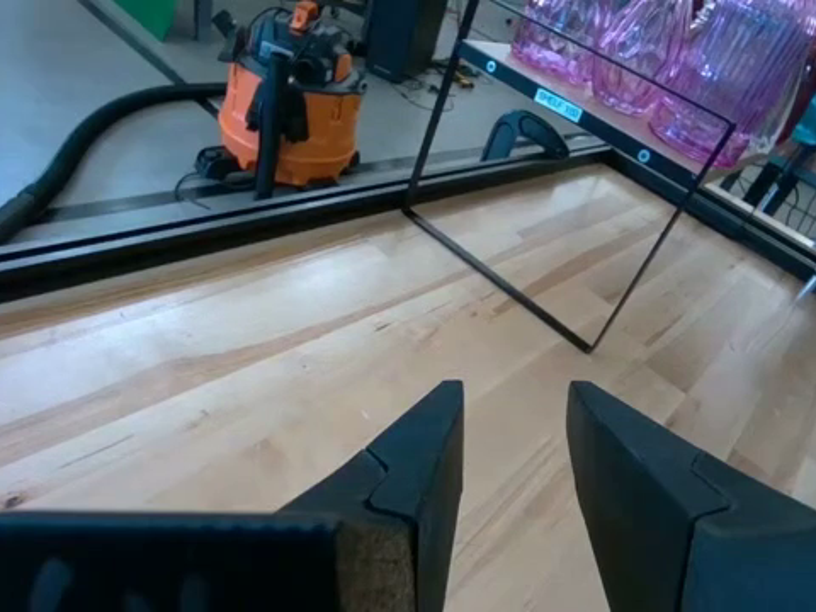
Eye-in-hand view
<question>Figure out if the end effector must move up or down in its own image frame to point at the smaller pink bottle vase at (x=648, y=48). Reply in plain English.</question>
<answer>In image space, the end effector points at the smaller pink bottle vase at (x=648, y=48) after moving up.</answer>
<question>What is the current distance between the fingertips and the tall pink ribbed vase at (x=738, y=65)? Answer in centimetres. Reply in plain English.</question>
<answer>The distance from the fingertips to the tall pink ribbed vase at (x=738, y=65) is 31.1 cm.</answer>
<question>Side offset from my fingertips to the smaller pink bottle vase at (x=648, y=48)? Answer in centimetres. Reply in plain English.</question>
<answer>I need to move sideways to line up with the smaller pink bottle vase at (x=648, y=48), and the move is 10.3 cm to the right.</answer>
